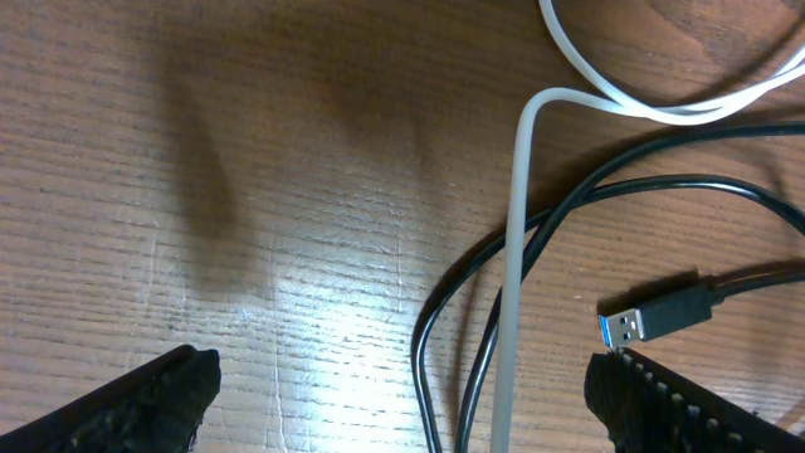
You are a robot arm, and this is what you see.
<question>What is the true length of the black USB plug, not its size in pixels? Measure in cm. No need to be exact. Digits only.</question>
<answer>4</answer>
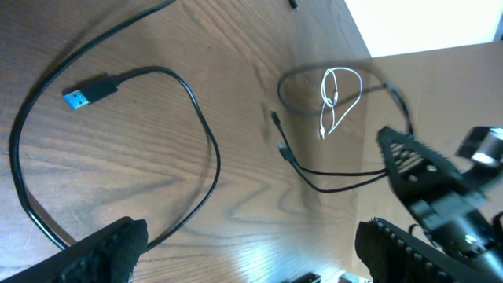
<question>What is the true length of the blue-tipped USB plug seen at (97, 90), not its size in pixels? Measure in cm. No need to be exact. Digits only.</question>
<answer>4</answer>
